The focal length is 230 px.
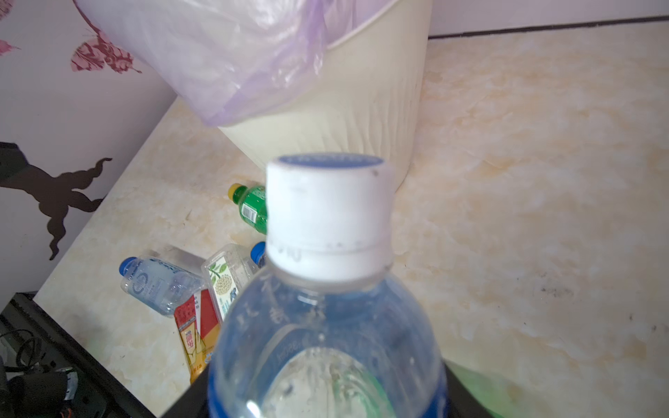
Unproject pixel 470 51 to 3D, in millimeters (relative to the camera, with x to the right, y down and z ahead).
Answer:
(264, -248, 421)

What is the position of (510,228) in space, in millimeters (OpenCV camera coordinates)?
(225, 34, 282)

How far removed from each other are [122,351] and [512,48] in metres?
0.788

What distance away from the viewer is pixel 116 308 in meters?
0.409

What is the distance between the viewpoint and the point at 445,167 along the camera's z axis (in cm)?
34.1

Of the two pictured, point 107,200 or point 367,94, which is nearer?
point 367,94

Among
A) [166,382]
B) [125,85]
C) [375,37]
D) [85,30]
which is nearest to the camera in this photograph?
[375,37]

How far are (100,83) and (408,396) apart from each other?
827 millimetres

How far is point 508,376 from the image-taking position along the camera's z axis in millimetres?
228

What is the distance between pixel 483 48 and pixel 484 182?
25.9 cm

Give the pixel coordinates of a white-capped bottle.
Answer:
(328, 217)

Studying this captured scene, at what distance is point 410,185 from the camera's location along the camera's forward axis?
345mm

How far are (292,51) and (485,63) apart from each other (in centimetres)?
43.3

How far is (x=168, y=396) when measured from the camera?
0.317 meters

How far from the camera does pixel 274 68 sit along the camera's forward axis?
0.394 feet

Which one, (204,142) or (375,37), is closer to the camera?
(375,37)

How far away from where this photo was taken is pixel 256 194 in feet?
1.137

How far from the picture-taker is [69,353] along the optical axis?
39.6 centimetres
